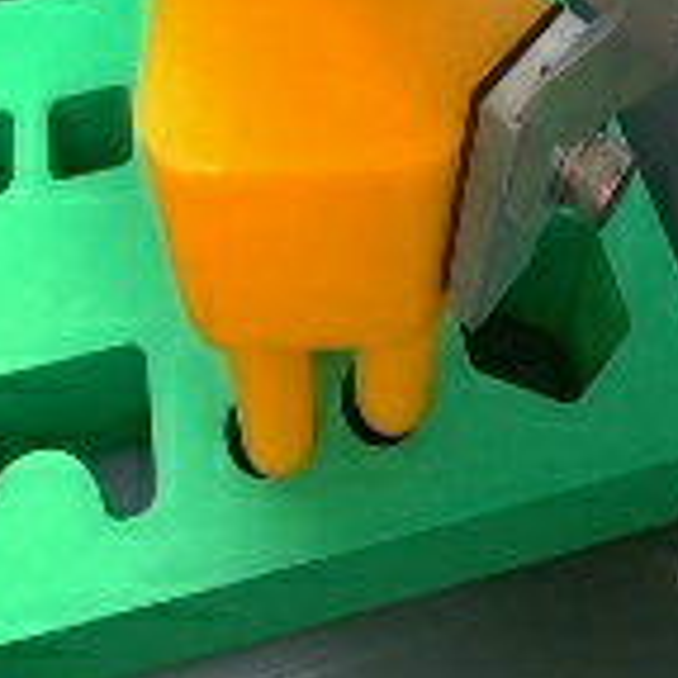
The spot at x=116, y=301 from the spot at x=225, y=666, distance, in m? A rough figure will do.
Roughly 0.09 m in a straight line.
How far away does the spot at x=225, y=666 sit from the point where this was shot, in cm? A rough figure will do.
The spot at x=225, y=666 sits about 22 cm away.
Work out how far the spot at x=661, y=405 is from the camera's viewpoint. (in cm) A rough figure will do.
20 cm or so.
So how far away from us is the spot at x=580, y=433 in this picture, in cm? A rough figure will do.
Its depth is about 20 cm.
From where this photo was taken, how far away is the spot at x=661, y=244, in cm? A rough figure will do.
Estimated at 22 cm.
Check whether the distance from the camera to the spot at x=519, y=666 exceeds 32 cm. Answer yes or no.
no
